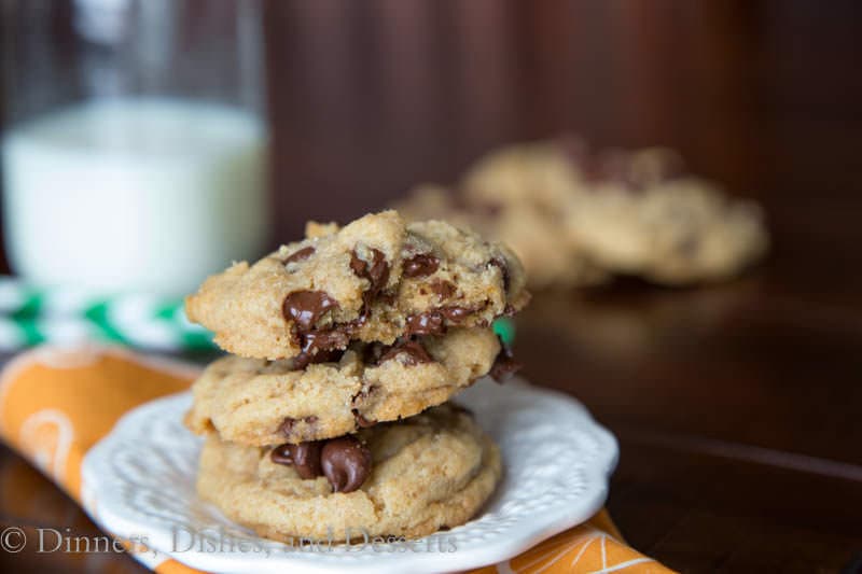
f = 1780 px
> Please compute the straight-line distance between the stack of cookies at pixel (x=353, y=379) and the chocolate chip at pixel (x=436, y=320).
2 cm.
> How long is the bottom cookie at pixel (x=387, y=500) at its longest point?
6 cm.
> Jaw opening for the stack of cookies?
7 cm.
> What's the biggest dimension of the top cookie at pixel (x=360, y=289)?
7 cm.
